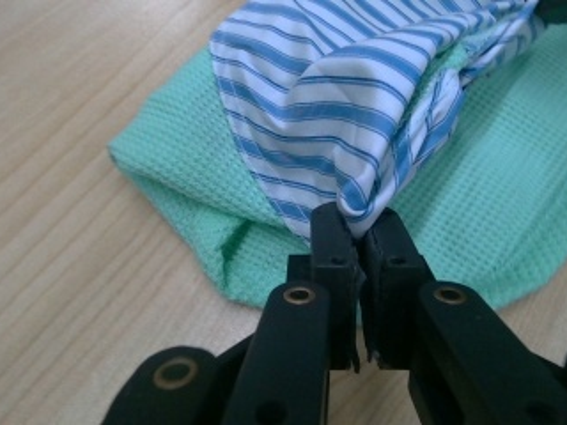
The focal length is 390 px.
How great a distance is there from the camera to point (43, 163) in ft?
0.496

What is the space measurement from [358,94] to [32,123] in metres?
0.135

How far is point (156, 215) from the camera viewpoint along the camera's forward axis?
139 mm

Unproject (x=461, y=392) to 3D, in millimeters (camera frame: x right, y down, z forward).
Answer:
(26, 26, 53)

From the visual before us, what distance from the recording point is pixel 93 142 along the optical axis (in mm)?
153

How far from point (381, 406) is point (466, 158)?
0.088 metres

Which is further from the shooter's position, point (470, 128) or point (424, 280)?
point (470, 128)

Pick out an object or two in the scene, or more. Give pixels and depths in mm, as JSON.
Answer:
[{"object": "green cloth", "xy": [520, 176], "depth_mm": 131}, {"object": "striped fabric", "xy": [351, 98], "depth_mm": 93}]

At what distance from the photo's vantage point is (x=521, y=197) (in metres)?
0.128

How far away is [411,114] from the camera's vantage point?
0.304 ft

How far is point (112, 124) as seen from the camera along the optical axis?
156mm

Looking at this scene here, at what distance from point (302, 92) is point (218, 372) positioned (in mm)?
73

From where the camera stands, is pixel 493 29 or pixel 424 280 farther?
pixel 493 29

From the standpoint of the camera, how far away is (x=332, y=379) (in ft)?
0.372

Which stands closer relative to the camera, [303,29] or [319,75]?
[319,75]

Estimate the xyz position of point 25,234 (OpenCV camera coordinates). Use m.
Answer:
(-0.090, 0.008, 0.140)

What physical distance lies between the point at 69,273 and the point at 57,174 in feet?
0.131

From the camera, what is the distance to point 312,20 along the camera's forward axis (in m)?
0.123
